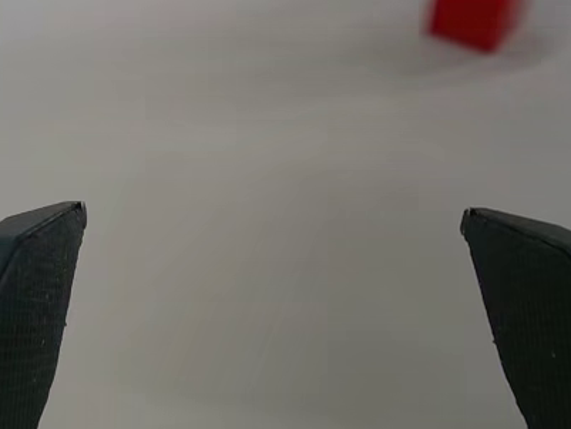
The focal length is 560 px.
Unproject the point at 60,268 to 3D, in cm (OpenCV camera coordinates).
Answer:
(-3.6, 0.9, 8.7)

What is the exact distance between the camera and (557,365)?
0.077m

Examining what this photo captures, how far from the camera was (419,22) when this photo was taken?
0.836 ft

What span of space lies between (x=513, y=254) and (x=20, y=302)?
72 millimetres

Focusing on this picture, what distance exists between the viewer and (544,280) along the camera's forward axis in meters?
0.081

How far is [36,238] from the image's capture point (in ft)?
0.248

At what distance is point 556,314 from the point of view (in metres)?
0.078

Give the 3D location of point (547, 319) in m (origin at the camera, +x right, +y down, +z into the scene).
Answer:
(0.035, 0.014, 0.080)

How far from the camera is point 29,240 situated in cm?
7.3

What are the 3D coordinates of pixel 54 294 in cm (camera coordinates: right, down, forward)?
(-3.5, 1.2, 8.3)

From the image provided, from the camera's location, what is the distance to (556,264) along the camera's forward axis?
0.257ft

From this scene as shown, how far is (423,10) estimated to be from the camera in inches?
10.28

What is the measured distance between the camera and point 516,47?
239 mm
